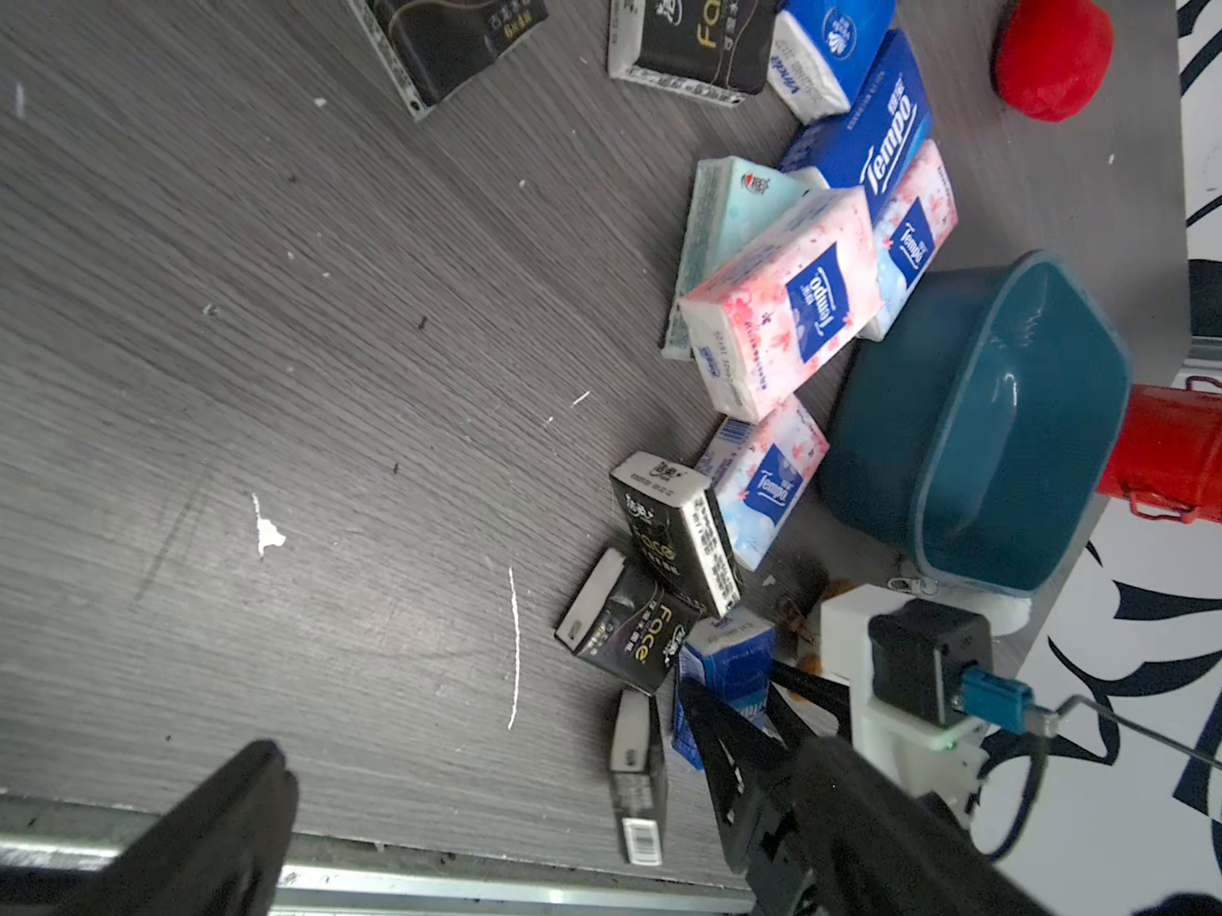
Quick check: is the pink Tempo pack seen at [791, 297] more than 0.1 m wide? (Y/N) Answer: N.
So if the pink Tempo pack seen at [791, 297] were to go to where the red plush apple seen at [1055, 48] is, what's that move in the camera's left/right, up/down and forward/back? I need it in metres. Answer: 0.186 right, 0.152 up and 0.094 forward
